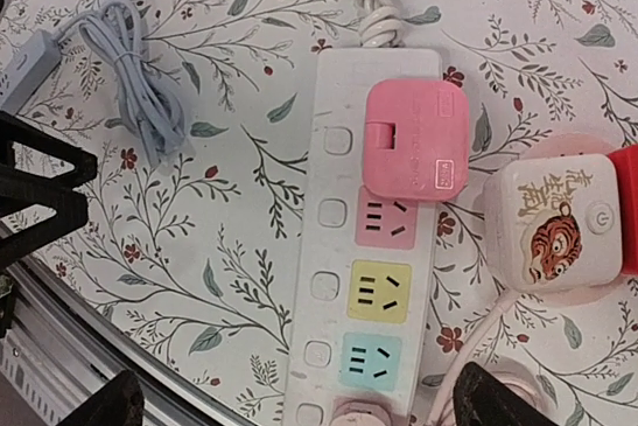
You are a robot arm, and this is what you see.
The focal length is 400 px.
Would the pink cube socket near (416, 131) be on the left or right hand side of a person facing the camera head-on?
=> left
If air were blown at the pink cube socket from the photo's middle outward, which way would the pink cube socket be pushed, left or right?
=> right
